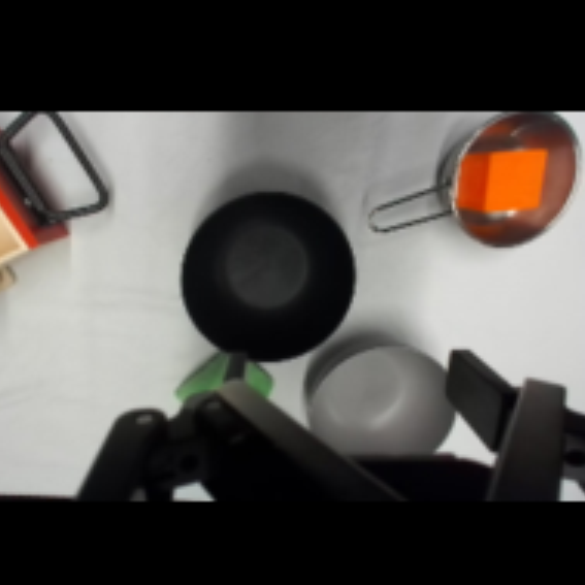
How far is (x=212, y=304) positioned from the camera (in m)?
0.411

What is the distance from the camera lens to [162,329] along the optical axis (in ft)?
1.449

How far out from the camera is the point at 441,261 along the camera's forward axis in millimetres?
464

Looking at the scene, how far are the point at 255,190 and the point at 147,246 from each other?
0.444 feet

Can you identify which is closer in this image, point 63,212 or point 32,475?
point 63,212

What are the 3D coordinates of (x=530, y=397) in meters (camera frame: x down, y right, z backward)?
(0.029, 0.064, -0.103)

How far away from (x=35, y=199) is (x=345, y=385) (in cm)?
39.5

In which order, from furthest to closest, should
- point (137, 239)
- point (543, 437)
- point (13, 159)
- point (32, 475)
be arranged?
point (32, 475) → point (137, 239) → point (13, 159) → point (543, 437)

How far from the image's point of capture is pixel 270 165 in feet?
1.336

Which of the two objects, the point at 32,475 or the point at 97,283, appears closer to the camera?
the point at 97,283

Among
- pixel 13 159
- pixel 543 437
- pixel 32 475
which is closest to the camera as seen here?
pixel 543 437

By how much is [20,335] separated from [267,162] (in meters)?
0.348

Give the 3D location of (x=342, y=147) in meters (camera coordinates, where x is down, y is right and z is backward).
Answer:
(-0.155, 0.052, -0.412)

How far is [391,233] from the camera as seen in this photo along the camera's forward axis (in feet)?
1.464

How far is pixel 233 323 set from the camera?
42.3 centimetres

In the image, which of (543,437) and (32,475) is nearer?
(543,437)

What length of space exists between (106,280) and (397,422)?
1.327 feet

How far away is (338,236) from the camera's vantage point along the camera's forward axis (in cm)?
38.4

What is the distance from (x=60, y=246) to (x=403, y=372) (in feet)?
1.418

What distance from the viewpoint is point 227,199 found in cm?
41.1

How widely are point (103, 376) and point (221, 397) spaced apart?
413 mm

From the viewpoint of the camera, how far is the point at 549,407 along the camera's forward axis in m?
0.100

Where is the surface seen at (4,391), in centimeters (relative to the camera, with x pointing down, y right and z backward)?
(12.2, -35.3, -43.6)
